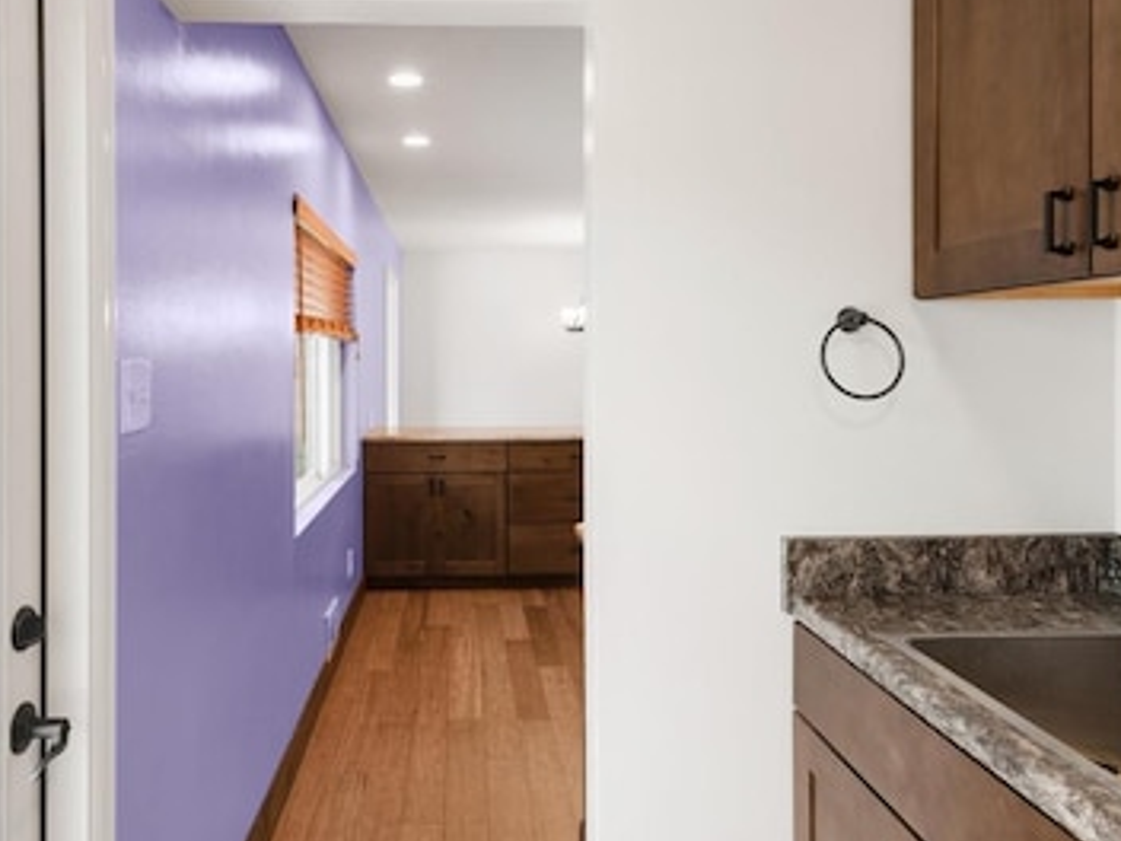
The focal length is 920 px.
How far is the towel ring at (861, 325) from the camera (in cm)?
166.6
